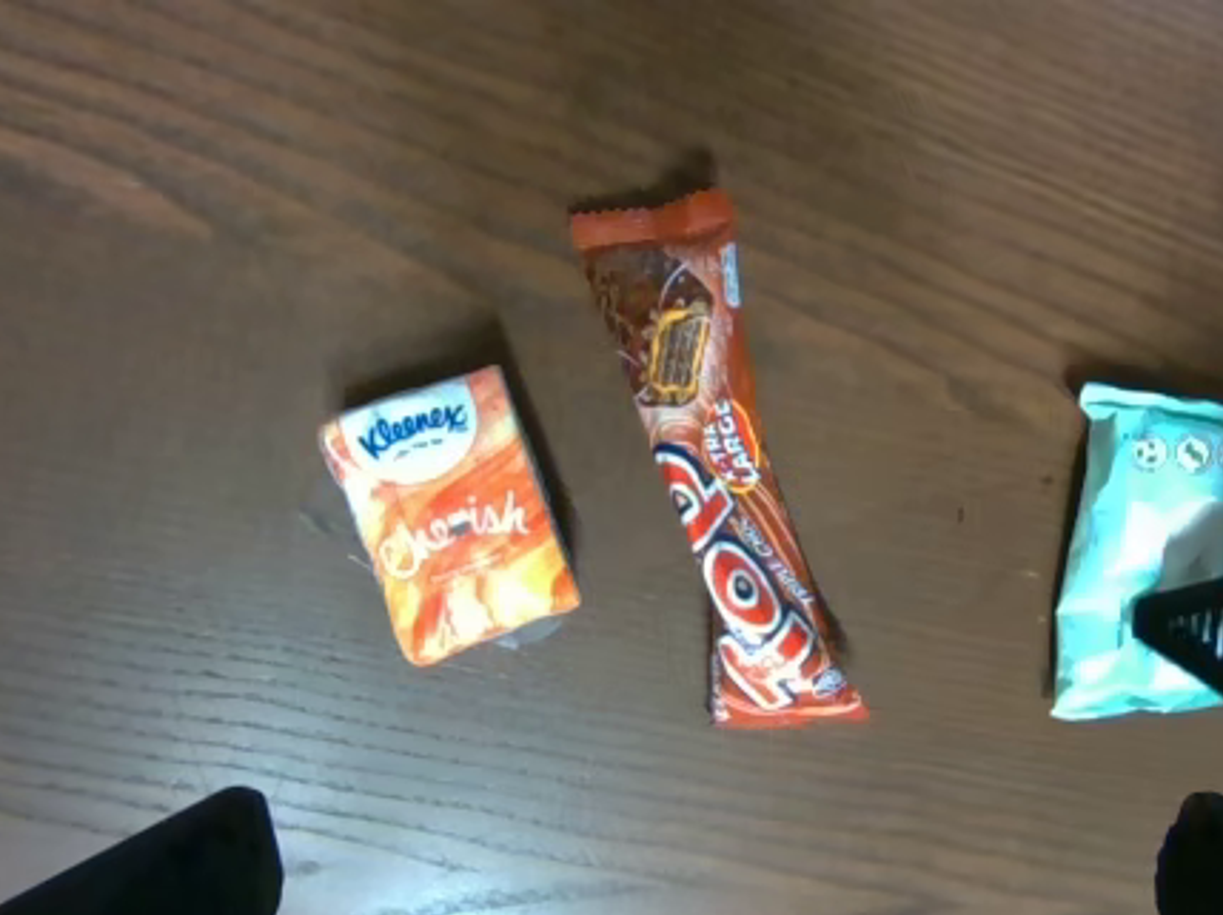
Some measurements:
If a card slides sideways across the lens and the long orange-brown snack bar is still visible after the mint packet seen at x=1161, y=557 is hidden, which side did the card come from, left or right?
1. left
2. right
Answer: 2
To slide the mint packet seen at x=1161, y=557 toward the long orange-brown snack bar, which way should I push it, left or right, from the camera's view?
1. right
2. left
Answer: 2
